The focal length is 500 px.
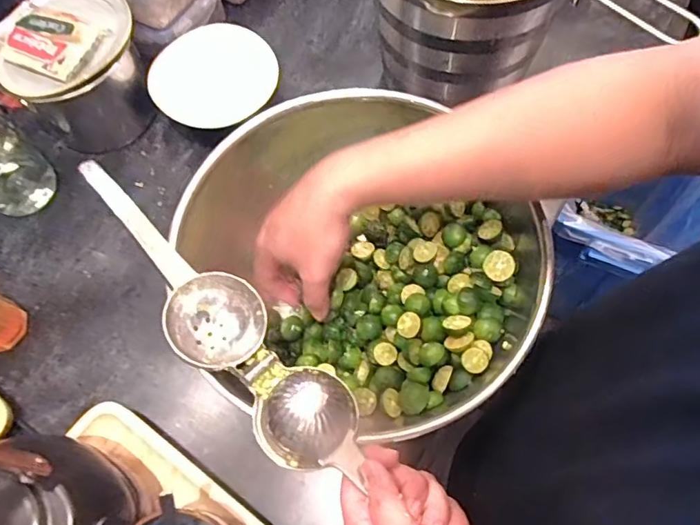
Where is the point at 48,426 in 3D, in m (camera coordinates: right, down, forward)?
(-0.297, 0.162, 0.498)

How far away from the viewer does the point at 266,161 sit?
1.842 feet

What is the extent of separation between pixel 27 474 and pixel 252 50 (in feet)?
1.597

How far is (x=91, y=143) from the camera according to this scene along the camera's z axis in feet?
2.033

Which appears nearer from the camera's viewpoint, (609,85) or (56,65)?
(609,85)

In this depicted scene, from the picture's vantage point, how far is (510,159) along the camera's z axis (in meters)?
0.359

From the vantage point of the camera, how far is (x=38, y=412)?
0.504 meters

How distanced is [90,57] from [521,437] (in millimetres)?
562

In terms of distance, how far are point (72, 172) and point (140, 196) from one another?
10.0cm

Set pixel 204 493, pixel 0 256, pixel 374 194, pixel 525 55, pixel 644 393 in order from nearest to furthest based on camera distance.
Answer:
1. pixel 644 393
2. pixel 374 194
3. pixel 204 493
4. pixel 525 55
5. pixel 0 256

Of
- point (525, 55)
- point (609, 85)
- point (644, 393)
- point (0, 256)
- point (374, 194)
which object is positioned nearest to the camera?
point (644, 393)

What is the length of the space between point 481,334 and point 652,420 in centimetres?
18.3

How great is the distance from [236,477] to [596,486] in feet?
1.090

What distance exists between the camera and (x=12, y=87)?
1.757ft

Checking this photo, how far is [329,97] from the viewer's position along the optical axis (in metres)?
0.502

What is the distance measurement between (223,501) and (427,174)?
331 millimetres

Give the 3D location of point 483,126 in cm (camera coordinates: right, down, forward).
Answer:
(9.3, -9.5, 35.4)

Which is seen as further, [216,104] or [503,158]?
[216,104]

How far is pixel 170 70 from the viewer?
1.945ft

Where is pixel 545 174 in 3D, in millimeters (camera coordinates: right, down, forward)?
(140, -63, 362)

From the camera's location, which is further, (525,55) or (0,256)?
(0,256)

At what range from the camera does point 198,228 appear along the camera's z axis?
22.51 inches

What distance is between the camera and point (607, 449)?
288mm
